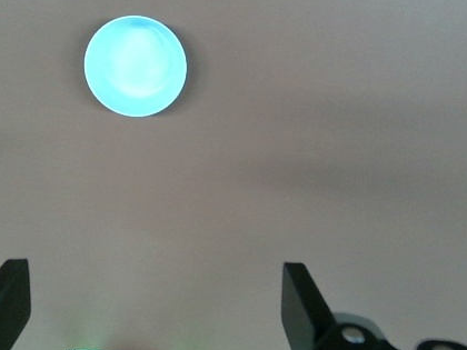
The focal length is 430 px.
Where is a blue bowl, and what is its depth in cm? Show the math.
Location: (135, 57)
Opposite edges: (85, 66), (186, 66)
Apparent size = 186 - 85 = 101 px
Real size ≈ 12.1 cm
Depth = focal length · real size / apparent size = 430 · 12.1 / 101 = 51.5 cm
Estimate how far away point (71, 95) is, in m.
0.557
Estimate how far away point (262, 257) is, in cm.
62.6
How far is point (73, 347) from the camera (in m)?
0.670
